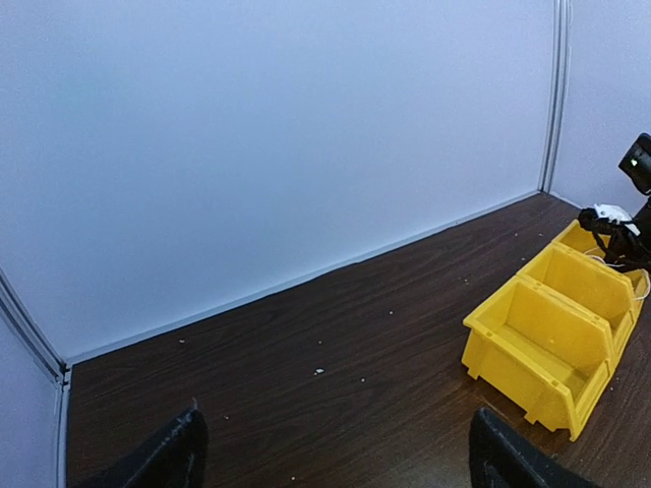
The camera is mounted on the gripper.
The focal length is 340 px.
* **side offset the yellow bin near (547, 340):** right 27 centimeters
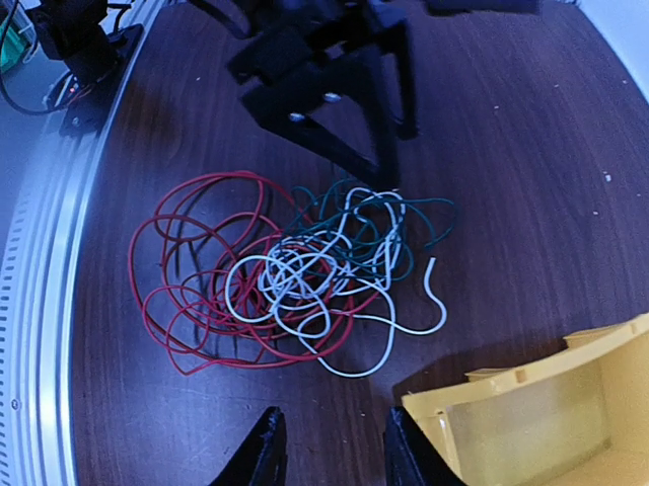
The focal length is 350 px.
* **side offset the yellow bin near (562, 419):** right 18 centimeters
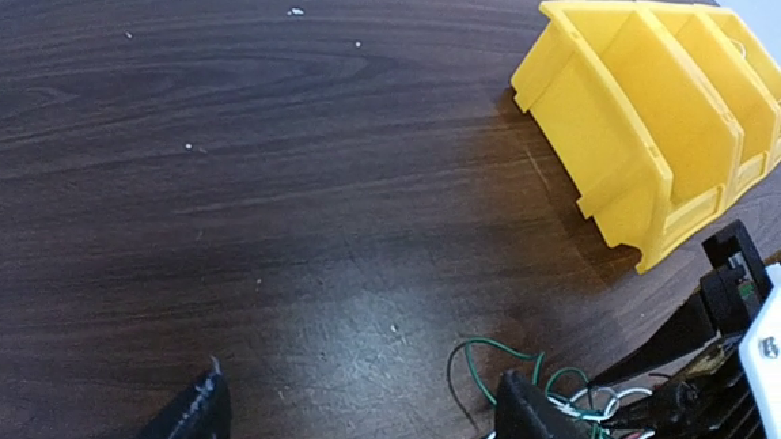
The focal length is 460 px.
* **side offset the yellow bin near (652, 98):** right 23 centimeters
